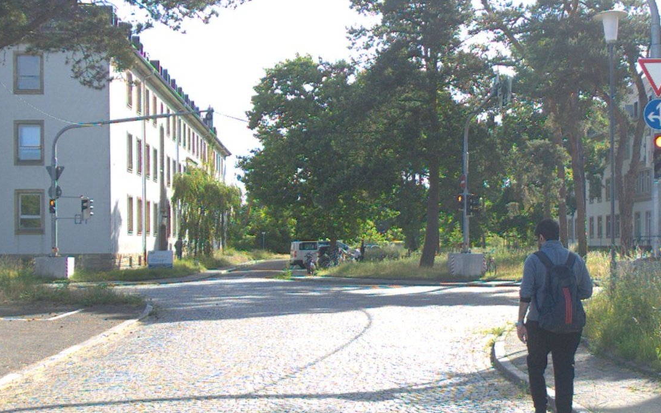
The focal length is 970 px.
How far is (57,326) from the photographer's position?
19.5m

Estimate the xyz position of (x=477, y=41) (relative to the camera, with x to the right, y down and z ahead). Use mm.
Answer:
(7404, -7893, 48904)

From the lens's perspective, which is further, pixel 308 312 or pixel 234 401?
pixel 308 312

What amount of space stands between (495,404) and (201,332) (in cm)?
928

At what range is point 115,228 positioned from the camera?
5270cm

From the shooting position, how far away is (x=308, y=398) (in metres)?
9.80

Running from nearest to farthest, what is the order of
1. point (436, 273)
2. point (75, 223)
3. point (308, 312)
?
point (308, 312) → point (436, 273) → point (75, 223)

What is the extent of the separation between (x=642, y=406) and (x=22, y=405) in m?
6.17

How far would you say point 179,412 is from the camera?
9118 millimetres

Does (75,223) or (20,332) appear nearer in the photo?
(20,332)

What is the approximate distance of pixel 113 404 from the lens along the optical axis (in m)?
9.69

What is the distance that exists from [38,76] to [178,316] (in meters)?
40.0

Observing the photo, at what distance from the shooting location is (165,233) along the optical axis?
70.1 m

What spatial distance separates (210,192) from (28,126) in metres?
20.6

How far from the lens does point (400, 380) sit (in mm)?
11237

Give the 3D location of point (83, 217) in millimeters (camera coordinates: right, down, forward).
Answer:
(-10708, 477, 42904)

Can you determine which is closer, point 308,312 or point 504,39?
point 308,312

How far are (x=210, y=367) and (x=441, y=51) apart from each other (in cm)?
3537

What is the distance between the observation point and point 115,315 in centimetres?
2159

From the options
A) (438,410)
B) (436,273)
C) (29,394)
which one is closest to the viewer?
(438,410)

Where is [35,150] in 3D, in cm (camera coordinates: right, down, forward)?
(-1545, -278, 5201)

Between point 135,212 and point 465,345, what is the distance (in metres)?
45.5

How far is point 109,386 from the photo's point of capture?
1097 cm
